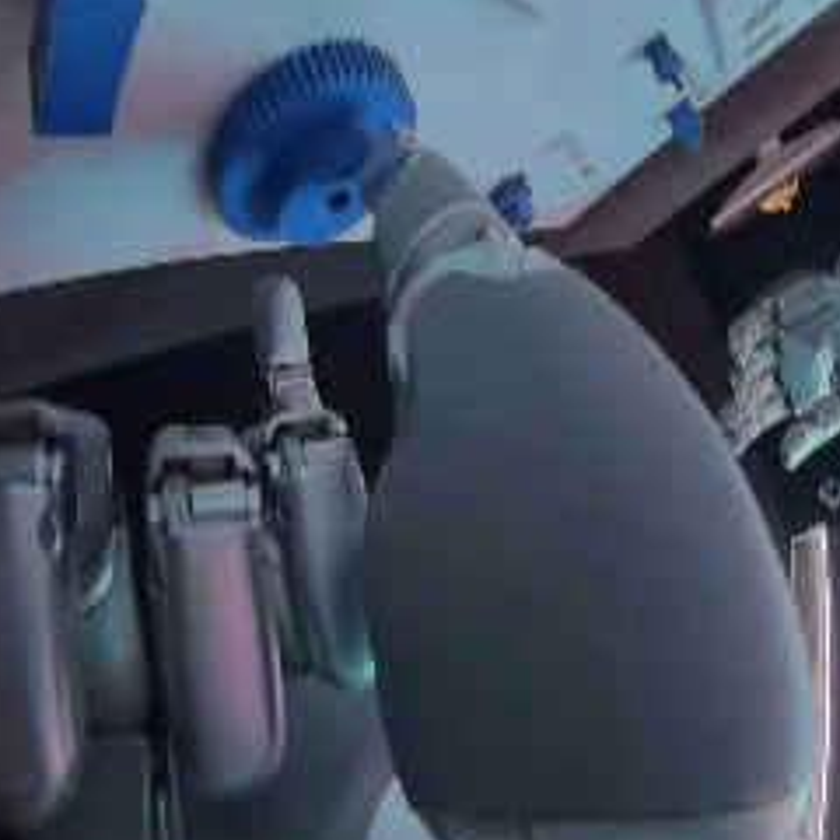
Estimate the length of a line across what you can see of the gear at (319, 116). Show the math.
True size ≈ 5.2 cm
Opposite edges: (248, 235), (364, 44)
Size in pixels = √((364 - 248)² + (235 - 44)²) = 223 px
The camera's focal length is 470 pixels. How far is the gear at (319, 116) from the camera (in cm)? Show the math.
Distance = focal length × true size / size in pixels = 470 × 5.2 / 223 = 11.0 cm
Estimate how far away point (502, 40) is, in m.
0.131
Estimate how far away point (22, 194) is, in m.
0.085
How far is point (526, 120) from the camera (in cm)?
18.4
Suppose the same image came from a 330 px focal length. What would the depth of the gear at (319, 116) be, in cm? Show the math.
Distance = focal length × true size / size in pixels = 330 × 5.2 / 223 = 7.7 cm
